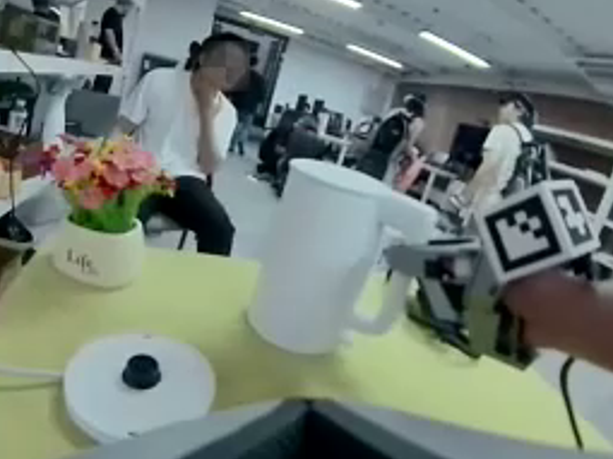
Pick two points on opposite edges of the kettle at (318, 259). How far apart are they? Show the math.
True size ≈ 17.5 cm
Endpoints: (267, 242), (406, 289)
Apparent size = sqrt((406 - 267)^2 + (289 - 242)^2) = 147 px
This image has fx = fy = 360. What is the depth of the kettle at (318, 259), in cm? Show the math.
Depth = focal length * true size / apparent size = 360 * 17.5 / 147 = 42.9 cm
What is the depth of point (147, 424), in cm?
27.4
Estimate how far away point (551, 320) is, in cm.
27.5
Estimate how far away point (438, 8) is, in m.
4.067
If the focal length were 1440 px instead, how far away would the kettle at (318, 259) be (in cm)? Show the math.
Depth = focal length * true size / apparent size = 1440 * 17.5 / 147 = 171.4 cm
